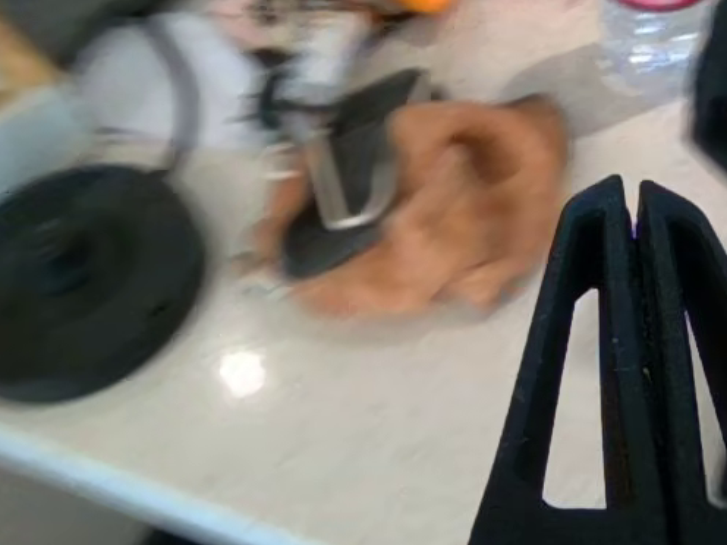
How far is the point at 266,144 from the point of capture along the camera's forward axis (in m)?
0.52

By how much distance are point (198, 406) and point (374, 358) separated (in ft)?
0.25

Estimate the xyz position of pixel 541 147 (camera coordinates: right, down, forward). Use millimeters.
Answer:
(84, -59, 439)

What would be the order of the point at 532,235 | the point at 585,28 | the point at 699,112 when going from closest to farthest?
the point at 699,112
the point at 532,235
the point at 585,28

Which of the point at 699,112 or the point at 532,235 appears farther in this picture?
the point at 532,235

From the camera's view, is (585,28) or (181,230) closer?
(181,230)

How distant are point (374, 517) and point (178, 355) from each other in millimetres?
124

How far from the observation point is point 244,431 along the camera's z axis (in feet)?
1.36

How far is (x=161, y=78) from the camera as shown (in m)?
0.58

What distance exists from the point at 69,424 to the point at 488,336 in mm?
183

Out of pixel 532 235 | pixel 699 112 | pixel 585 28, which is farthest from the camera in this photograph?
pixel 585 28

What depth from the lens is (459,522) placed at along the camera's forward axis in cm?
37.2

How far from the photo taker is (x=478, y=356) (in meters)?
0.41

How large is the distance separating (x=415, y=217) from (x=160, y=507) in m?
0.16

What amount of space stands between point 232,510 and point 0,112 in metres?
0.24

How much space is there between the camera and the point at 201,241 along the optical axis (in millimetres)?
471

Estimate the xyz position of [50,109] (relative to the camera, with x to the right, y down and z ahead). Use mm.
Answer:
(-155, -83, 522)

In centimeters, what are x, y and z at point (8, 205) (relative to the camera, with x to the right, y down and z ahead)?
(-17.0, -3.3, 50.9)

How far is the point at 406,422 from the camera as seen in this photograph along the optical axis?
403mm

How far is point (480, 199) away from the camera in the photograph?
42.5cm

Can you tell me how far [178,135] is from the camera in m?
0.54

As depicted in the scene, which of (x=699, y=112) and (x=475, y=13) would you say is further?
(x=475, y=13)

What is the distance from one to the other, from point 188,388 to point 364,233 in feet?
0.34
